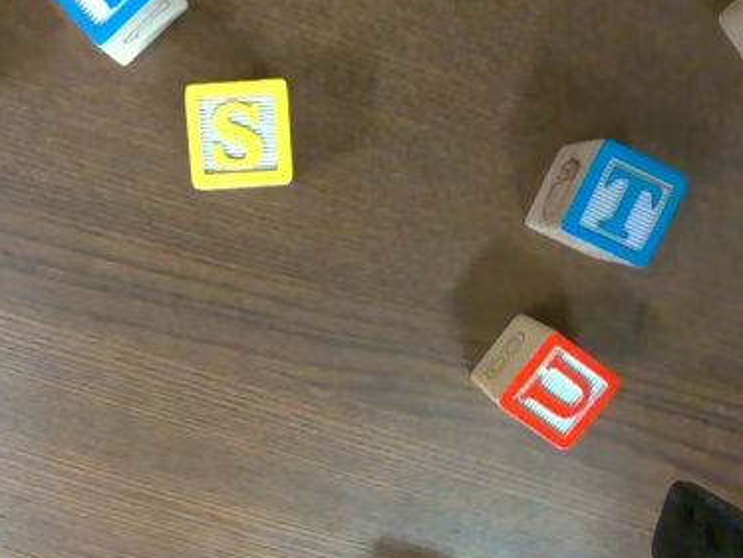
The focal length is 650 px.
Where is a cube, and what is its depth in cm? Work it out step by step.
Pixel: (608, 197)
Opposite edges: (548, 172), (664, 230)
Apparent span = √((664 − 548)² + (230 − 172)²) = 130 px
True span ≈ 4.0 cm
Distance = focal length × true span ÷ apparent span = 650 × 4.0 ÷ 130 = 20.0 cm
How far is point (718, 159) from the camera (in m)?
0.22
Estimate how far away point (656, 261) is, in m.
0.23
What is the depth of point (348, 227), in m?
0.23
